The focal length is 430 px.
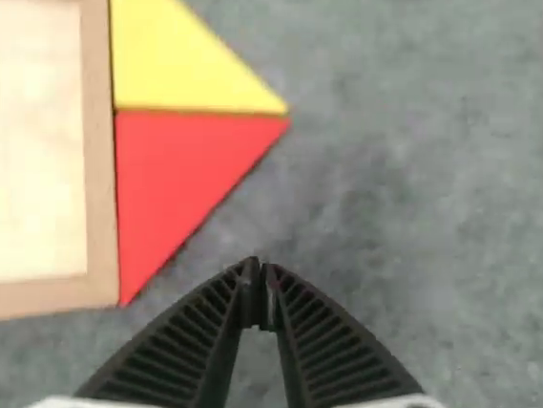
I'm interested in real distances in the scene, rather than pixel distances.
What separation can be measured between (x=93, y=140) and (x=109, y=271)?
47mm

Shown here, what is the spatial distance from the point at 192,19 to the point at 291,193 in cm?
8.3

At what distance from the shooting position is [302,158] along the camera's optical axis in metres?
0.185

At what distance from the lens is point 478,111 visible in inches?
8.76

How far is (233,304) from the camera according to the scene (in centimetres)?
11.0

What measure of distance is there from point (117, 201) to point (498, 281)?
17.1 cm

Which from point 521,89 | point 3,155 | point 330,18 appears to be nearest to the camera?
point 3,155

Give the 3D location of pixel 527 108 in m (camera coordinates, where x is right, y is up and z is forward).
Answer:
(0.140, 0.052, 0.234)

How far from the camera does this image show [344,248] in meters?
0.181

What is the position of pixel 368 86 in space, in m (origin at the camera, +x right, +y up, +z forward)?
(0.046, 0.056, 0.204)

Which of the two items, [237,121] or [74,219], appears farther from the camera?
[237,121]

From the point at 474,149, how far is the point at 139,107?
160mm

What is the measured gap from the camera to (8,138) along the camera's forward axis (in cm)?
14.8

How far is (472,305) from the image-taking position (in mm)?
194

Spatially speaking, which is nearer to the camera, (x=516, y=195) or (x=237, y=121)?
(x=237, y=121)

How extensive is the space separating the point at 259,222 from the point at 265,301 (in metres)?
0.059

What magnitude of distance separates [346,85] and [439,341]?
0.120 meters

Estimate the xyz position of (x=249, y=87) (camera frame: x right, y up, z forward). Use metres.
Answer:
(-0.009, 0.049, 0.181)

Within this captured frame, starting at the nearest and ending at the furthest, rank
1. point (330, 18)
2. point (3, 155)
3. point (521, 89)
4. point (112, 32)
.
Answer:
point (3, 155) → point (112, 32) → point (330, 18) → point (521, 89)

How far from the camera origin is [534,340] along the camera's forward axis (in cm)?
20.0

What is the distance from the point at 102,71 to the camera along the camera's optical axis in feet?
0.537

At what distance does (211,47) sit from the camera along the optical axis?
180mm

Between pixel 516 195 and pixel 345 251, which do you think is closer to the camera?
pixel 345 251
